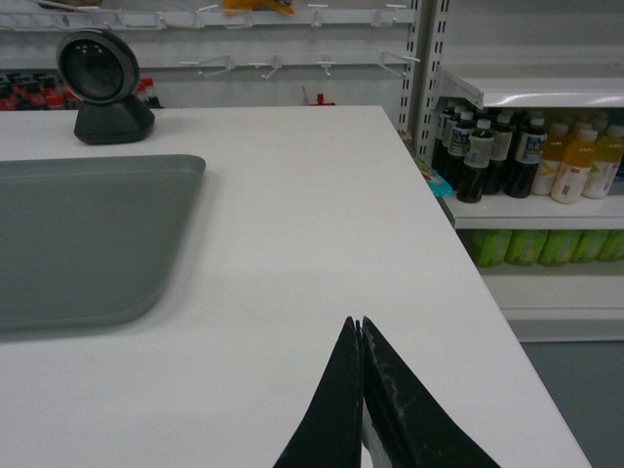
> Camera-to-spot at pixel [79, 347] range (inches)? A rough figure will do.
about 9 inches
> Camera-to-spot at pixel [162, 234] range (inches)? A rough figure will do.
about 13 inches
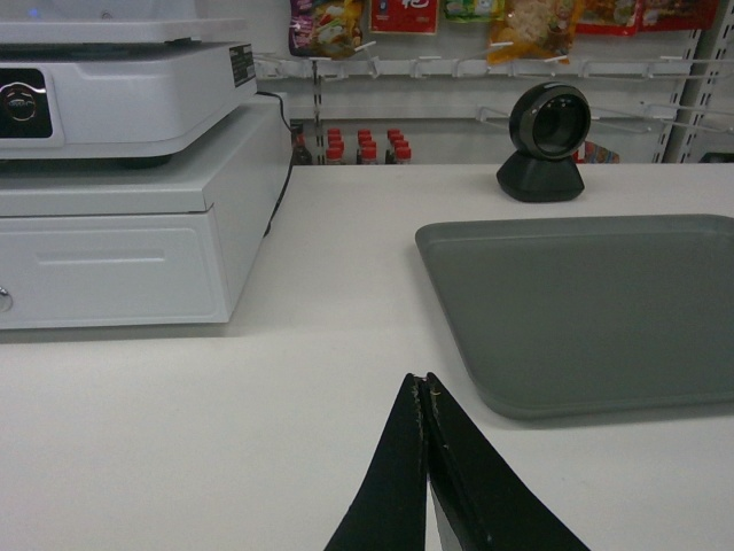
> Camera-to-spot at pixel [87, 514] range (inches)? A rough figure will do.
about 9 inches
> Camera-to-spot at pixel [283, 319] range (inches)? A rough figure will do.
about 14 inches
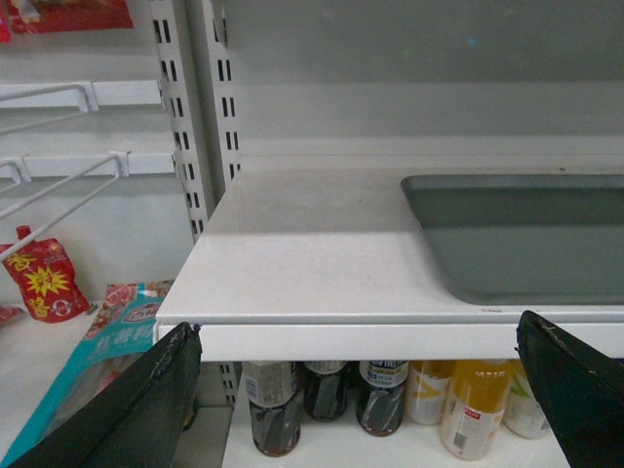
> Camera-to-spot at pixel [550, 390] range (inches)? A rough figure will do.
about 3 inches
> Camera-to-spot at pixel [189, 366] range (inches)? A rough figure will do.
about 4 inches
